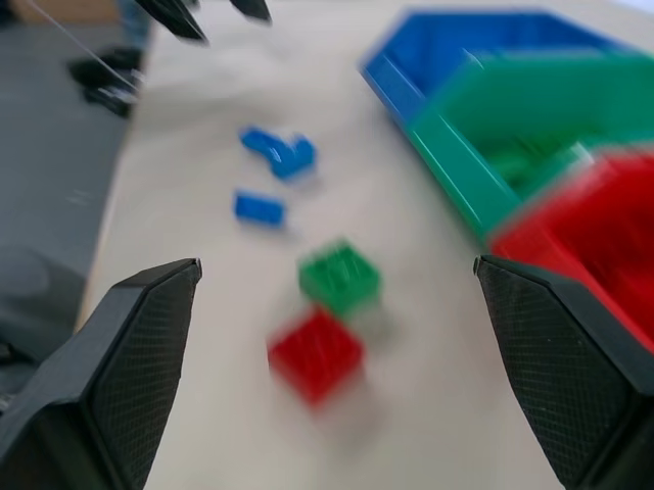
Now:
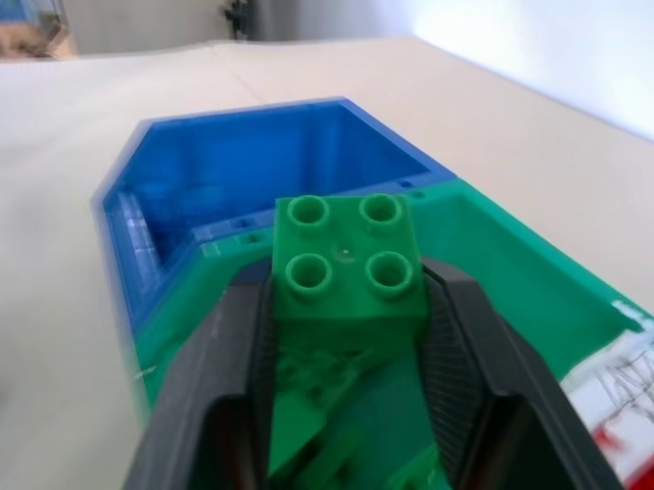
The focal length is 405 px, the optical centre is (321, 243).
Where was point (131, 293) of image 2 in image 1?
[404, 103]
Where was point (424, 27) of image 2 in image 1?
out of view
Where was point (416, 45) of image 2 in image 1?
out of view
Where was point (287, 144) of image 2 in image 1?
[497, 38]
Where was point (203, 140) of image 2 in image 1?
[442, 26]
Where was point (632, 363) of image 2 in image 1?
out of view
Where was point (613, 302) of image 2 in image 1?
out of view
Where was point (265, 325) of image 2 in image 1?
on the gripper
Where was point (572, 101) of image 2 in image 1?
out of view
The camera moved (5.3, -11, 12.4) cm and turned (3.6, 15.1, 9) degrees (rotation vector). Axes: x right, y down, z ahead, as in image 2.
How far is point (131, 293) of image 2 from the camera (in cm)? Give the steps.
Match in image 1: (404, 103)
Lens distortion: small
Corrected for the turn = (404, 103) rotated by (-3.6, -15.1, -9) degrees = (276, 130)
Shift in y = 130 − 293 = -163 px
Pixels from centre = 130 − 243 = -113 px
Depth = (focal length × move down − pixels from centre × move ahead) ÷ shift = (405 × (-11) − (-113) × 12.4) ÷ (-163) = (-4455 − (-1401.2)) ÷ (-163) = -3053.8 ÷ (-163) = 18.7 cm
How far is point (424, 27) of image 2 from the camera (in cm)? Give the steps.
Match in image 1: out of view, so can't triangulate
Estimated depth ≈ 75.0 cm
